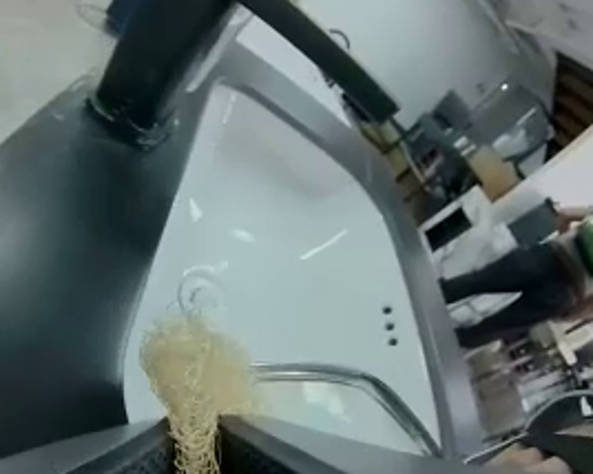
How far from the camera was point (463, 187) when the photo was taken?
3864mm

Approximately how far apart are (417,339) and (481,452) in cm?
14.2

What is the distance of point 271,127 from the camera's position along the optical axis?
17.59 inches

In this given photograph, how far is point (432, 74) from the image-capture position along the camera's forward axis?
520.2 centimetres

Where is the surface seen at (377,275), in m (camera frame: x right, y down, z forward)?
(0.102, 0.048, 0.432)

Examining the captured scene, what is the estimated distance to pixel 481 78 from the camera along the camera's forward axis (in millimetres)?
5294

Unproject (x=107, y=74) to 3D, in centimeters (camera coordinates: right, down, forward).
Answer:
(-11.2, -10.6, 17.7)

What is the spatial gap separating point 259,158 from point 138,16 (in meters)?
0.28

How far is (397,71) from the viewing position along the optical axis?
16.840 feet

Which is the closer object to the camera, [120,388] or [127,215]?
[120,388]

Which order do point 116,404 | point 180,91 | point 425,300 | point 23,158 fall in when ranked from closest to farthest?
point 116,404
point 23,158
point 180,91
point 425,300

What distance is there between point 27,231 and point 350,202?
43.0cm

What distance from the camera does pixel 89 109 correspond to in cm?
18.4

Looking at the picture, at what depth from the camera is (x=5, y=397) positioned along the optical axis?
0.253ft

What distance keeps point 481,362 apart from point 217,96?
9.998 feet

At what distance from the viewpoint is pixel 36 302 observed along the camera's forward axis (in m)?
0.10

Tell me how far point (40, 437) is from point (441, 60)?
6183mm

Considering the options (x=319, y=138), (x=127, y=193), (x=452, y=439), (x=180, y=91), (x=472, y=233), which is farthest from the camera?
(x=472, y=233)

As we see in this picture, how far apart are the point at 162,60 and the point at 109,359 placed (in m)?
0.16

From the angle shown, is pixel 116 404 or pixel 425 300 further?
pixel 425 300

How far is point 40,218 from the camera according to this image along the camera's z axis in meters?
0.12

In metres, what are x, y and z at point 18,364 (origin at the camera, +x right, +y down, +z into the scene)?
(-0.095, 0.046, 0.086)

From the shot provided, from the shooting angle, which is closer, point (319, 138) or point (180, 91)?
point (180, 91)
